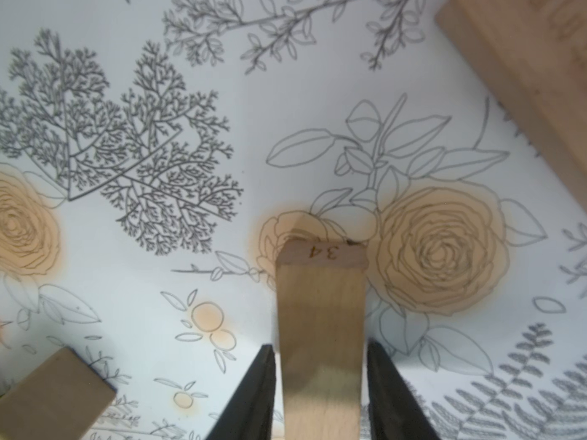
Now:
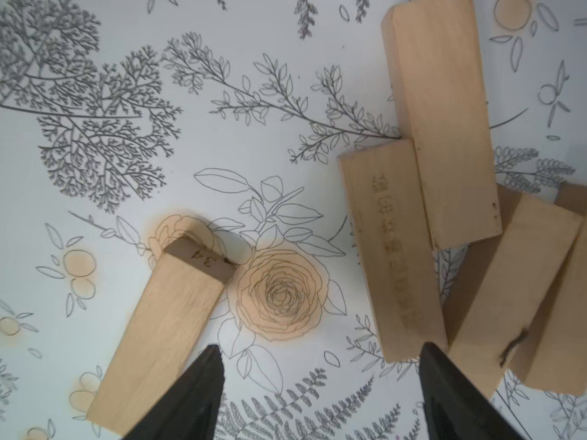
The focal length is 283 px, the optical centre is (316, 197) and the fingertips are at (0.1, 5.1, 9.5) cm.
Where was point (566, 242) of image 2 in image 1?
out of view
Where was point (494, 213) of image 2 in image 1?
out of view
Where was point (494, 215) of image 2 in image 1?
out of view
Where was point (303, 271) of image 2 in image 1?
[455, 207]
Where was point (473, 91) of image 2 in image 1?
out of view
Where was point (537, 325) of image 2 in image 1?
out of view
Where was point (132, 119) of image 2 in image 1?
[176, 137]
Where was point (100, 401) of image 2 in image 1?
out of view
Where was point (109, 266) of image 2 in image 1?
[235, 307]
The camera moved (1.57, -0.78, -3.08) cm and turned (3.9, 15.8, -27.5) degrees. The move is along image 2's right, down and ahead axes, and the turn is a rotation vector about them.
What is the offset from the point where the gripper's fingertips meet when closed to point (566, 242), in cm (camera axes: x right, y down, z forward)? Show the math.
In image 1: out of view, so can't triangulate
Estimated depth: about 10.5 cm
Right of the camera: about 9.3 cm
Down from the camera: about 1.5 cm
From the fingertips = (right, down, depth) - fingertips = (9.3, 1.5, 10.5) - (0.1, 5.1, 9.5) = (9.2, -3.6, 1.0) cm
Between the fingers? no
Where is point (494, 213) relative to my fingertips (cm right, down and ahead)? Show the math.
In image 1: out of view, so can't triangulate
Estimated depth: about 10.2 cm
Right of the camera = (x - centre x) * depth / focal length = (494 - 316) * 10.2 / 283 = 6.4 cm
Down from the camera = (y - centre y) * depth / focal length = (213 - 197) * 10.2 / 283 = 0.6 cm
From the fingertips = (right, down, depth) - fingertips = (6.4, 0.6, 10.2) - (0.1, 5.1, 9.5) = (6.3, -4.5, 0.7) cm
Between the fingers? no
